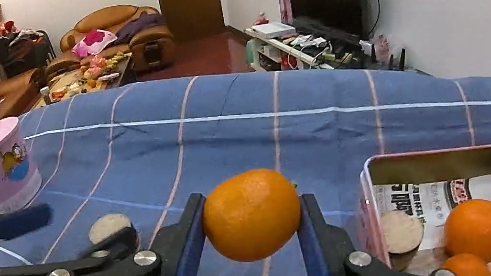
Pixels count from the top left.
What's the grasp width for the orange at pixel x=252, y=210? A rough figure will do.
4 centimeters
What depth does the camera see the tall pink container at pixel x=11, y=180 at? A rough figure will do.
24 centimeters
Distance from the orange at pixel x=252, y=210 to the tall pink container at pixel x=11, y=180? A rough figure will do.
29 centimeters
